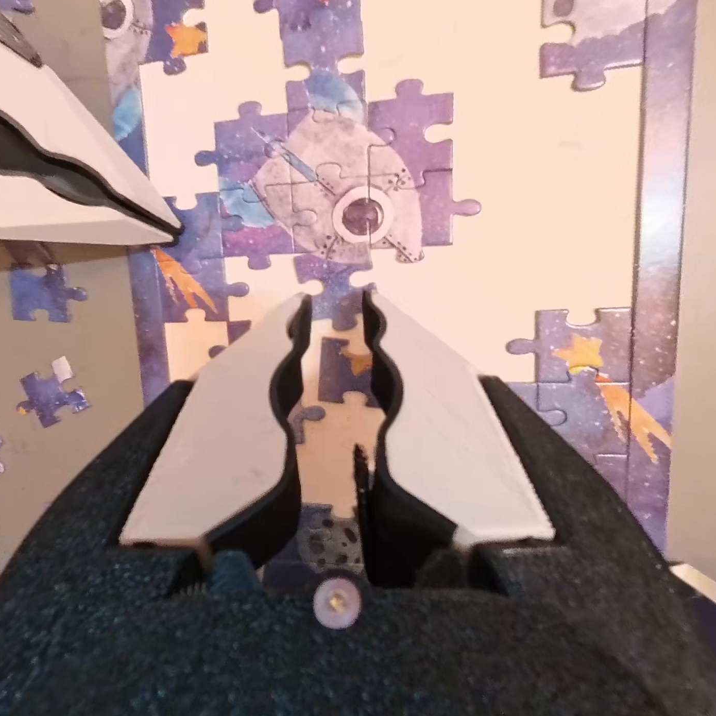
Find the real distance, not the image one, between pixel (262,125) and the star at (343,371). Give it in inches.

4 in.

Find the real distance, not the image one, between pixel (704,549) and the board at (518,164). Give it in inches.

6 in.

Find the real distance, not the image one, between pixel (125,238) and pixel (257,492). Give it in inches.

5 in.

